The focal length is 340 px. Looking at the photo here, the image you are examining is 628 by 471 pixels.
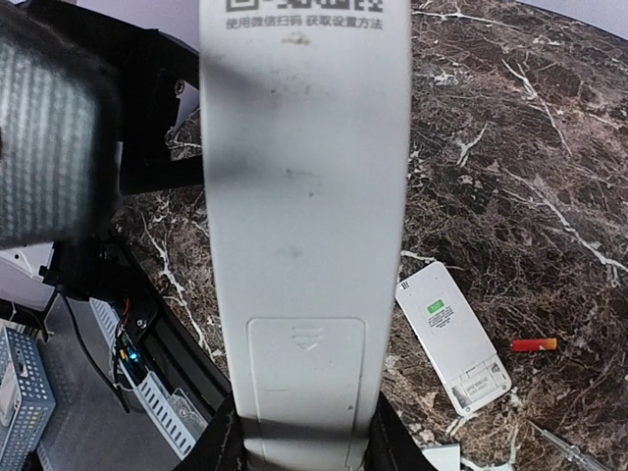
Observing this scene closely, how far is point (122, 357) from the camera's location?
423 millimetres

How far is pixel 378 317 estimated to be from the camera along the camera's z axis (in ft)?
0.21

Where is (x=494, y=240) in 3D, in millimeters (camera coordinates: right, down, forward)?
(184, 5, 292)

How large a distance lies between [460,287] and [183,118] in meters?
0.55

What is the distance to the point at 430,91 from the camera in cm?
38.6

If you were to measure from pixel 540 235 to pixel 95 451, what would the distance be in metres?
0.66

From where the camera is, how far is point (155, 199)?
52.2 cm

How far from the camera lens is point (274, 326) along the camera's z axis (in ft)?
0.21

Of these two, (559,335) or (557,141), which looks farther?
(557,141)

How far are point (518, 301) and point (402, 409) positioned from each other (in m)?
0.14

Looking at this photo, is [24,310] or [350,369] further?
[24,310]

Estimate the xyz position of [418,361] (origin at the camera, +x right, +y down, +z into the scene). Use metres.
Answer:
(0.104, 0.115, 0.282)

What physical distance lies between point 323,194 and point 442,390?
278 mm

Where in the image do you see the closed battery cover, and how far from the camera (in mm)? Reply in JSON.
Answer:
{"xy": [306, 377], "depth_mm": 69}

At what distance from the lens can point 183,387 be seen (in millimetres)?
366

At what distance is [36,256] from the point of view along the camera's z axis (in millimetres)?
324

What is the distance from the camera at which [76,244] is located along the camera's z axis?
367 mm

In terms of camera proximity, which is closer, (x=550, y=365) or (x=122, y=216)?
(x=550, y=365)
